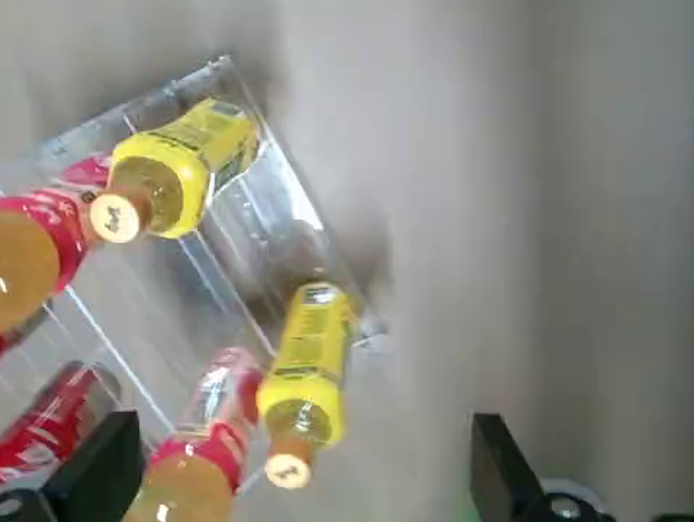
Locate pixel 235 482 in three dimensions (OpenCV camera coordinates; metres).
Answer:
(-0.078, 0.154, 0.397)

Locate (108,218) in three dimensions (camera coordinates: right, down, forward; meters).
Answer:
(-0.131, -0.023, 0.306)

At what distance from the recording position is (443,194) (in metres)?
0.51

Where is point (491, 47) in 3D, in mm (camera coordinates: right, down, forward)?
(118, -174, 453)

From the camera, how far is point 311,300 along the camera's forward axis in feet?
1.71

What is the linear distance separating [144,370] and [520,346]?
40.2 cm

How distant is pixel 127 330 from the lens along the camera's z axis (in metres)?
0.60

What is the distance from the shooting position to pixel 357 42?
0.46m

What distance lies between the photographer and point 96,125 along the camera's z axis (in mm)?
505

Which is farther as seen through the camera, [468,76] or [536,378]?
[536,378]

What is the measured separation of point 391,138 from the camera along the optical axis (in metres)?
0.49

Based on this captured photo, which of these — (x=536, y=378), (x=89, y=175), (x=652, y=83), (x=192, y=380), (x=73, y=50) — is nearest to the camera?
(x=89, y=175)

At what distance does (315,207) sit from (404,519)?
0.40m

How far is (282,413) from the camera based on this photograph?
0.40 metres

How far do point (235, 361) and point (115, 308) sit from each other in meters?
0.19

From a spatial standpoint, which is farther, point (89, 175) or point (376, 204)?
point (376, 204)

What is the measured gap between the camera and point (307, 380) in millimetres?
408

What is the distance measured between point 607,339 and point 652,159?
18.0 cm

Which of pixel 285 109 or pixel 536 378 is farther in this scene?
pixel 536 378

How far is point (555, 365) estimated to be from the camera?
572 mm

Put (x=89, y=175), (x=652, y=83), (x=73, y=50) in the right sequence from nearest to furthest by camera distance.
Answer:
(x=89, y=175) → (x=652, y=83) → (x=73, y=50)

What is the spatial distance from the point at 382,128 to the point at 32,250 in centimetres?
29.5

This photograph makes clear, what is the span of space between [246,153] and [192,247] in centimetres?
13.7
